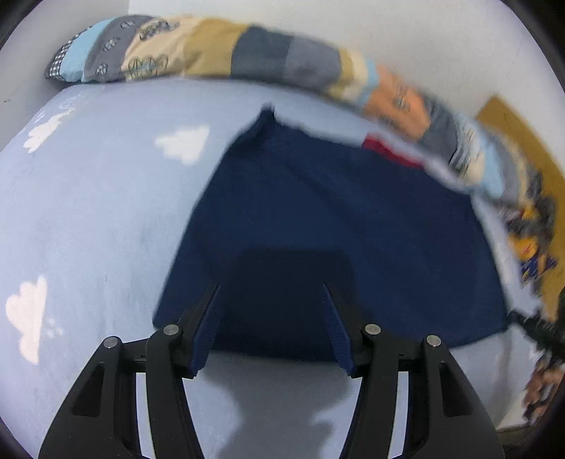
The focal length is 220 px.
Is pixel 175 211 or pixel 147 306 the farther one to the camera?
pixel 175 211

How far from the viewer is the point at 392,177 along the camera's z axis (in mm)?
285

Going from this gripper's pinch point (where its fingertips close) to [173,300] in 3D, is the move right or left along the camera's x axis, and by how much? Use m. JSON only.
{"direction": "left", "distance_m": 0.072}

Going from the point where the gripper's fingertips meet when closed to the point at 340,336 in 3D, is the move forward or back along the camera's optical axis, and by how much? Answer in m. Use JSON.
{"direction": "back", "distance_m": 0.062}

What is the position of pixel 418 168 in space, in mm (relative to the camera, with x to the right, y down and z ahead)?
(270, -115, 322)

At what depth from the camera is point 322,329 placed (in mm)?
158

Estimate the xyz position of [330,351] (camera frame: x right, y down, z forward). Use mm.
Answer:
(47, 97, 151)

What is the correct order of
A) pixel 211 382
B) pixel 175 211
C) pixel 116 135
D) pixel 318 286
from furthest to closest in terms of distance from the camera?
pixel 116 135
pixel 175 211
pixel 318 286
pixel 211 382

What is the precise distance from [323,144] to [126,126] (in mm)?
311

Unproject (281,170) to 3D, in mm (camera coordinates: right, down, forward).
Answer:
(11, -68, 238)

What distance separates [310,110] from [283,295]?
36.9cm

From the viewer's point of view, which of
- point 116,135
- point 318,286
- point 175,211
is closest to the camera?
point 318,286

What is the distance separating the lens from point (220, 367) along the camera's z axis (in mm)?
139

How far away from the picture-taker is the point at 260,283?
0.546 feet

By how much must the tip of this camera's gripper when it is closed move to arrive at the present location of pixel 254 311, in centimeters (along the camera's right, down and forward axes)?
(-1.3, 2.5, 2.4)

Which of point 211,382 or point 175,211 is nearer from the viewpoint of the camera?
point 211,382

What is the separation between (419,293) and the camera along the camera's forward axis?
0.184 metres

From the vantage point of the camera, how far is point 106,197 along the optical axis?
19.0 cm

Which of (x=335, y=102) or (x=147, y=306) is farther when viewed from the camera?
(x=335, y=102)

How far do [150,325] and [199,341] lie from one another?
0.340 feet

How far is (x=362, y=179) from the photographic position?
0.258 m

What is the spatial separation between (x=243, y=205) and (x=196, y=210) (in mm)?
44

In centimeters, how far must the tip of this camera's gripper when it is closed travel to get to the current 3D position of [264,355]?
6.1

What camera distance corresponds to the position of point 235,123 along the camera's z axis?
303 millimetres

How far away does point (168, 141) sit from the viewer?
255mm

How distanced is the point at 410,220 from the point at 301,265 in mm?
166

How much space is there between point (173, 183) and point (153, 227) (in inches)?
2.31
